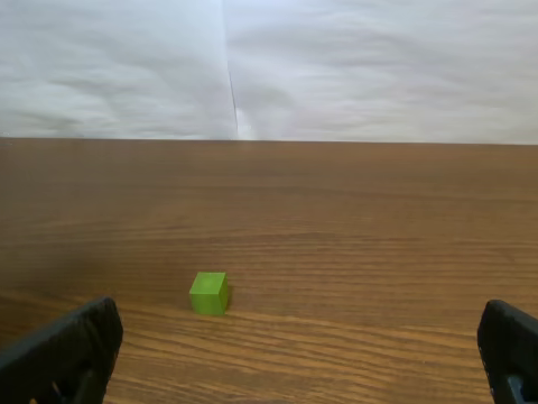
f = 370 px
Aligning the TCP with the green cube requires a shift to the left.
